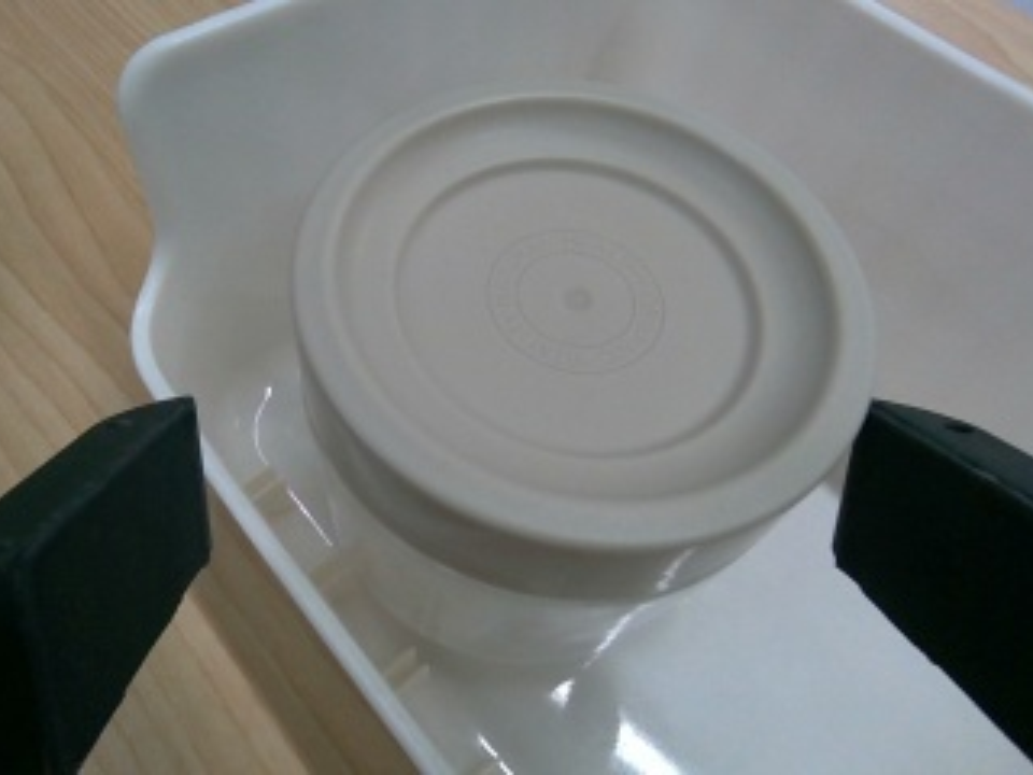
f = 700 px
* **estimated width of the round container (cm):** 7.3
